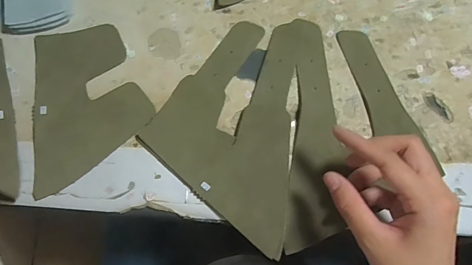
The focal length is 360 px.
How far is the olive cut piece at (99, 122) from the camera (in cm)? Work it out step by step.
Opposite edges: (58, 33), (58, 193)
Physical size: about 14.7 cm
Size in the image = 193 - 33 = 160 px
Depth = focal length * physical size / size in the image = 360 * 14.7 / 160 = 33.1 cm
